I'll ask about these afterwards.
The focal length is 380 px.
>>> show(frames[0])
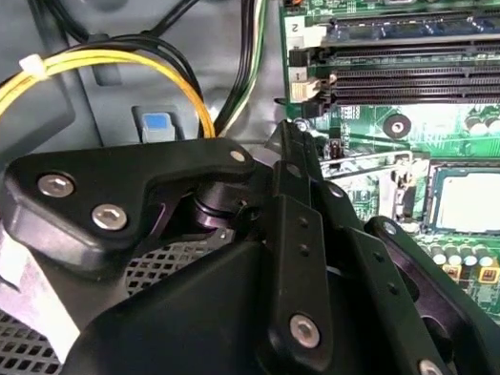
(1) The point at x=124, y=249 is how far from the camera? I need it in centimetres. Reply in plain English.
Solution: Depth: 7.0 cm.
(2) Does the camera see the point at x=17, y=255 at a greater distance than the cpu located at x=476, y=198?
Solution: No
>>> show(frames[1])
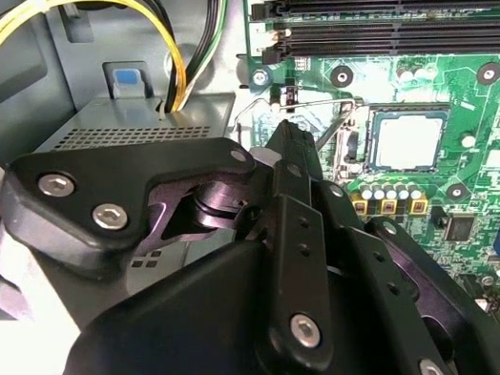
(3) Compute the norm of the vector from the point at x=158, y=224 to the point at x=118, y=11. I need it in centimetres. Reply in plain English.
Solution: Close to 14.8 cm.
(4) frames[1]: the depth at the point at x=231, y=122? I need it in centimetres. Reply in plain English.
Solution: The point at x=231, y=122 sits about 22.6 cm away.
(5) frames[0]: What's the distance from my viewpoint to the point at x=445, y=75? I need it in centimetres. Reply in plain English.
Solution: I'd estimate 14.5 cm.
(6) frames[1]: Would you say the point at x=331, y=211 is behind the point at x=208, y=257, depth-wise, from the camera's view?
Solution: Yes
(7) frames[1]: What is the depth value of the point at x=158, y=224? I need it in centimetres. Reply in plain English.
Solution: 10.0 cm, roughly.
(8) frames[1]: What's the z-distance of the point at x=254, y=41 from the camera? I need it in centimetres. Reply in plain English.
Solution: That's 17.2 cm.
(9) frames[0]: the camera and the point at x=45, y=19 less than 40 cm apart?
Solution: Yes
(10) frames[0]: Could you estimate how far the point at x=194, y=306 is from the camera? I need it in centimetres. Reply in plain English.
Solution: 6.7 cm from the camera.
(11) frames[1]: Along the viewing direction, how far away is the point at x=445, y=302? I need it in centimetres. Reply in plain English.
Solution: The camera is 9.8 cm from the point at x=445, y=302.
